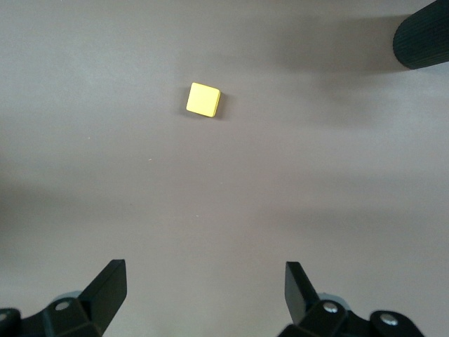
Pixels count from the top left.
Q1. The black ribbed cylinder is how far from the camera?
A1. 41.4 centimetres

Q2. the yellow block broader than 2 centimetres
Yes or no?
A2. Yes

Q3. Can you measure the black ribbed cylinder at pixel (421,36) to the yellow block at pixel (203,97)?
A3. 35.5 centimetres

